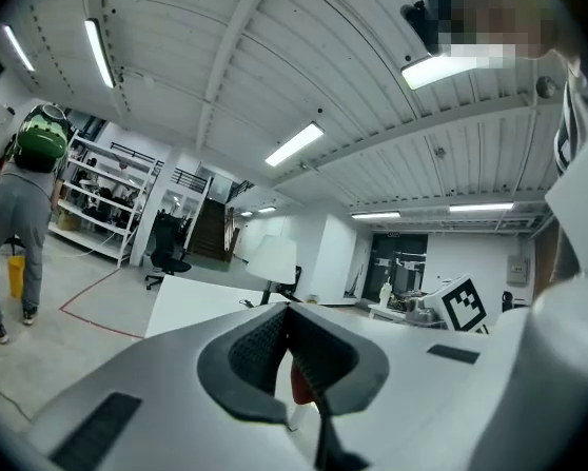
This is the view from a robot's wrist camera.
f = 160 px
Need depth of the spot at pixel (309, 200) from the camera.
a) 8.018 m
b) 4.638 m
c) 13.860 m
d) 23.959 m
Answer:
b
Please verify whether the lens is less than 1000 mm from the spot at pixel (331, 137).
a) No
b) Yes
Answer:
a
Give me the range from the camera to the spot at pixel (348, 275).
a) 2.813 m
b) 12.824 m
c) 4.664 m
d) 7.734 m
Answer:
c
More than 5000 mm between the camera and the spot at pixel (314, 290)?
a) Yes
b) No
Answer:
b
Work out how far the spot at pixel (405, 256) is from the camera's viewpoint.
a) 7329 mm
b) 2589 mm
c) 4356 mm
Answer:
c
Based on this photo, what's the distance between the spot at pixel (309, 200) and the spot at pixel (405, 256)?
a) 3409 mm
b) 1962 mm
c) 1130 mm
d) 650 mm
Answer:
a
